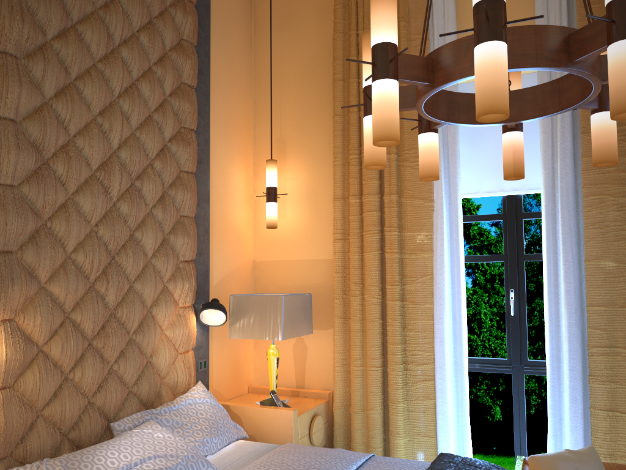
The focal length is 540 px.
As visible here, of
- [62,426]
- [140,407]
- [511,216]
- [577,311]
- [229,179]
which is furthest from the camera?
[229,179]

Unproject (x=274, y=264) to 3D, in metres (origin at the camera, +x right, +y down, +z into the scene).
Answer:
(-0.31, 0.14, 4.39)

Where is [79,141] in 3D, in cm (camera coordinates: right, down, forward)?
(-118, -53, 274)

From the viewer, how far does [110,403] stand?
9.34 ft

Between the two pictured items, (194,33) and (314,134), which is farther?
(314,134)

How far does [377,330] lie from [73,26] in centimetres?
260

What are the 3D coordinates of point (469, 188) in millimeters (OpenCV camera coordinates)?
(1159, -427, 4022)

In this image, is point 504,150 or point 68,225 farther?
point 68,225

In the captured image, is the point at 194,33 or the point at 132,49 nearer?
the point at 132,49

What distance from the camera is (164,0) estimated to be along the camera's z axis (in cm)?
339

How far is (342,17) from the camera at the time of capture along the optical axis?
160 inches

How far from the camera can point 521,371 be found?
12.6ft

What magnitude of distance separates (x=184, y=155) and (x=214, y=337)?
1.32 metres

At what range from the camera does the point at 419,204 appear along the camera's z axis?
378cm

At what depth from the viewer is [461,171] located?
405 centimetres

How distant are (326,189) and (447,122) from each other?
212 cm

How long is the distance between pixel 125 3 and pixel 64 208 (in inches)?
50.3

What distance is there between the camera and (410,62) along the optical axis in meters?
1.77

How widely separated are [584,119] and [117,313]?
3037 millimetres

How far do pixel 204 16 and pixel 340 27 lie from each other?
1.00 m

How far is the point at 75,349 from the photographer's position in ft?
8.70

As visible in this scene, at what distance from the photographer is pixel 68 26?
107 inches

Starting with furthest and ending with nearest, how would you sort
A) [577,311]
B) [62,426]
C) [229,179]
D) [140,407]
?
1. [229,179]
2. [577,311]
3. [140,407]
4. [62,426]
